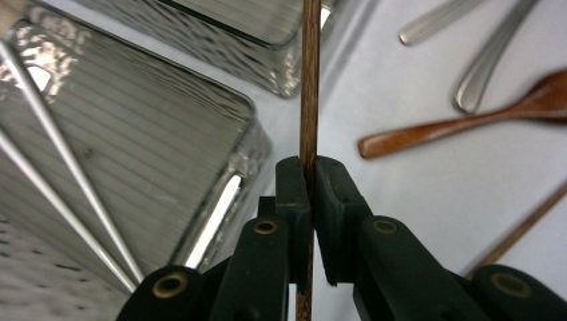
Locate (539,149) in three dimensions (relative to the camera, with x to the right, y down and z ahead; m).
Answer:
(0.177, -0.008, 0.198)

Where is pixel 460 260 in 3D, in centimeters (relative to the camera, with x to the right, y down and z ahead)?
(11.8, 6.6, 19.2)

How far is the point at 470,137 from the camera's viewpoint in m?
0.205

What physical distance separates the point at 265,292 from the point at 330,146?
0.171 meters

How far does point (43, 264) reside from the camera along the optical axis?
198 mm

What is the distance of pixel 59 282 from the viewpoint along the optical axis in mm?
188

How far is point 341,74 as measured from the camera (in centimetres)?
22.1

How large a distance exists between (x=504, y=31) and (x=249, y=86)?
0.633 ft

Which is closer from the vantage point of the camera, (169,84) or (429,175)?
(429,175)

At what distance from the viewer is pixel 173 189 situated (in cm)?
21.8

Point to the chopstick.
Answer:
(309, 100)

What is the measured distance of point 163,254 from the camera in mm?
211

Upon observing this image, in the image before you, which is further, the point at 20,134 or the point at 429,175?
the point at 20,134

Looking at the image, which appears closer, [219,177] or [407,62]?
[219,177]

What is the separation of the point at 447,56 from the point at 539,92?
2.52 inches

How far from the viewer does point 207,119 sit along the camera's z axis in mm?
224

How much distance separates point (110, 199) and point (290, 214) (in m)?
0.201

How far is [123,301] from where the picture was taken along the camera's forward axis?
0.663 ft
